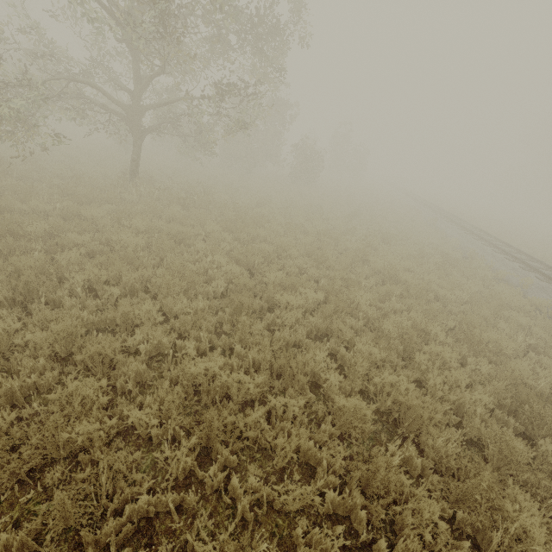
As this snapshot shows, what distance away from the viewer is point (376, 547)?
2.91 m

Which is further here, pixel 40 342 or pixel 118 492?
pixel 40 342

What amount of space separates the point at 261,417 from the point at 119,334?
283cm

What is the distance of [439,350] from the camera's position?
559cm

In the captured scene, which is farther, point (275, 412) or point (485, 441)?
point (485, 441)

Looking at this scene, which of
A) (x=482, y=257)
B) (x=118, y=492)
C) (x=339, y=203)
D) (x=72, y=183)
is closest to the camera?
(x=118, y=492)

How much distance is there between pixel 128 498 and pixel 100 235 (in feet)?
23.1

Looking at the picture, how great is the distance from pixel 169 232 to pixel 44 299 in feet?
14.2

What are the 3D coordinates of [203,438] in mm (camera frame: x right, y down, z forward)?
(-898, 2004, 3402)

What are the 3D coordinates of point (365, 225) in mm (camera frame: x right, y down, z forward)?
(4895, -2766, 15133)

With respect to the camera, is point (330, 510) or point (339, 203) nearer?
point (330, 510)

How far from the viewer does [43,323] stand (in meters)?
4.48

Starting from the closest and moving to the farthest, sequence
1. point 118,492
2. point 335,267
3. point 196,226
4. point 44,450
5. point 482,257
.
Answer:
1. point 118,492
2. point 44,450
3. point 335,267
4. point 196,226
5. point 482,257

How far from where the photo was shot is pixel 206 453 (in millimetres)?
3502

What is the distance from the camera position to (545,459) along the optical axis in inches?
166

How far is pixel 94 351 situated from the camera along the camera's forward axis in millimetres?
3893

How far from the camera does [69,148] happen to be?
15.8m

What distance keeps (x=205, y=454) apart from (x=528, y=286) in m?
13.0

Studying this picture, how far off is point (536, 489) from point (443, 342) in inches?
132

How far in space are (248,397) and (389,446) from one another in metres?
2.19

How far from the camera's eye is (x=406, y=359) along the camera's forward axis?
5.90 metres

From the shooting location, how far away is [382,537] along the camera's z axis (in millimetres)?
3102

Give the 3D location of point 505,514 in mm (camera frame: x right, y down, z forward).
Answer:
(2484, 2577, 2982)
